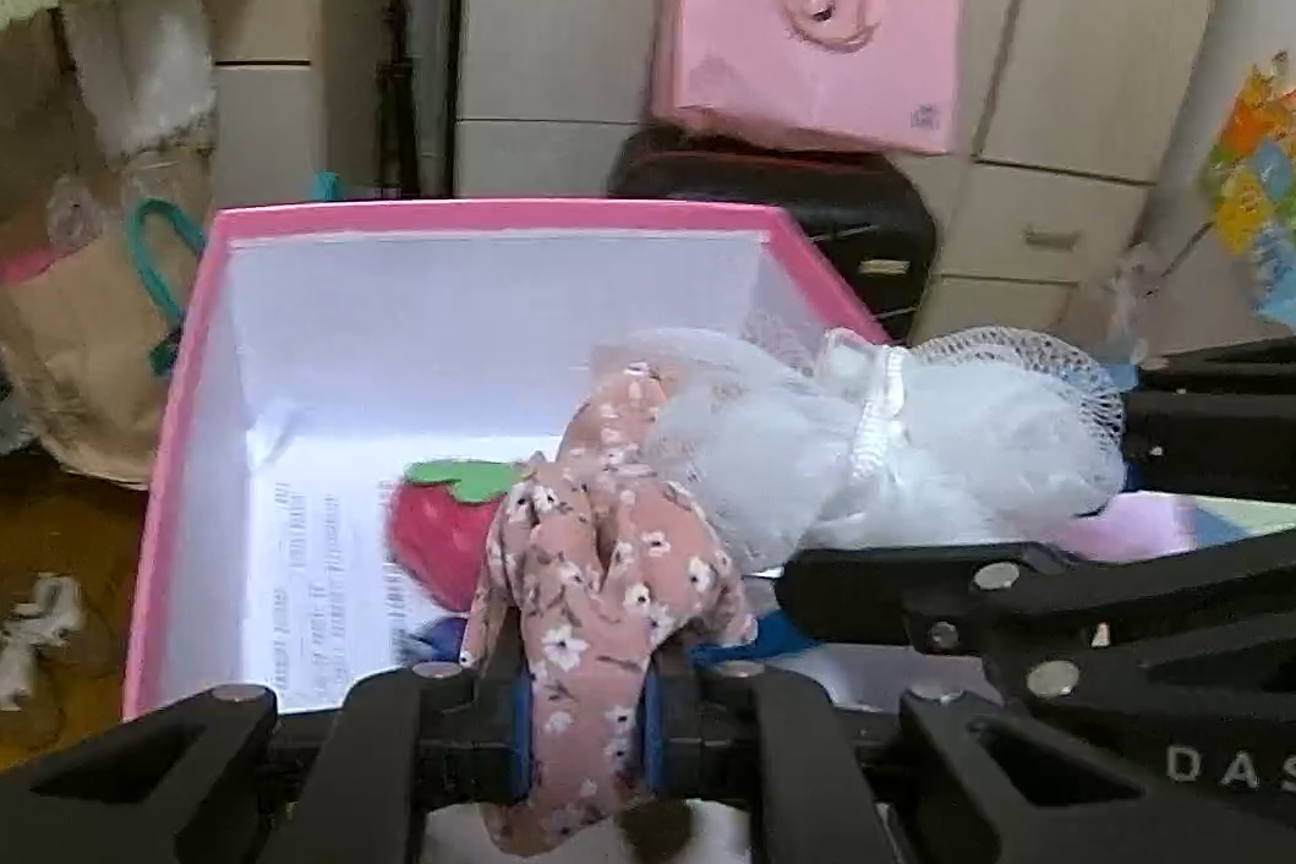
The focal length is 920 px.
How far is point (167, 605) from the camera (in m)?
0.179
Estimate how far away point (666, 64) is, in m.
0.901
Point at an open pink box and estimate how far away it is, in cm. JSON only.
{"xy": [178, 441], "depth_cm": 20.6}
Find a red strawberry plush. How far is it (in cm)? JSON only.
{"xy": [444, 517], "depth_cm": 29.0}
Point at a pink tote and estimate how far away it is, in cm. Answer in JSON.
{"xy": [802, 14], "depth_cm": 85.9}
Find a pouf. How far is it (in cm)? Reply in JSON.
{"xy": [886, 441], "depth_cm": 14.7}
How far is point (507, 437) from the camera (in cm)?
36.9
